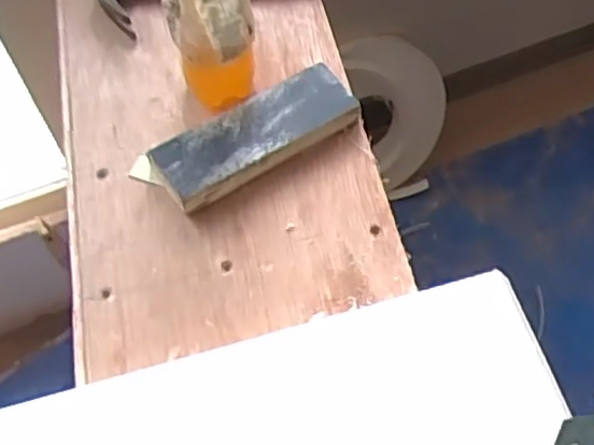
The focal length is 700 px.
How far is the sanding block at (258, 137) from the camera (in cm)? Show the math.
Edges: (144, 183), (341, 82)
True span: about 15.1 cm
Span in the image = sqrt((341 - 144)^2 + (183 - 82)^2) = 221 px
Depth = focal length * true span / span in the image = 700 * 15.1 / 221 = 47.8 cm
